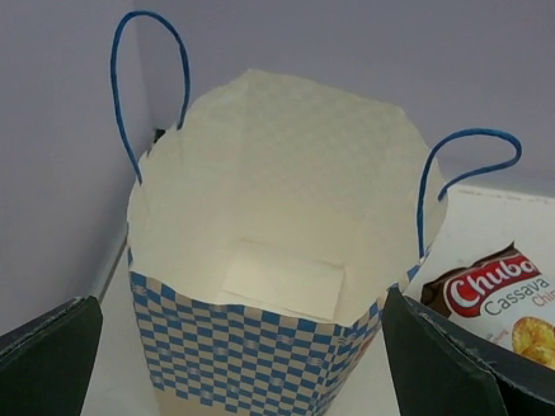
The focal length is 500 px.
<question>Which has the larger depth value, point (x=451, y=327) or the paper bag at (x=257, y=348)? Answer in a sentence.</question>
<answer>That would be the paper bag at (x=257, y=348).</answer>
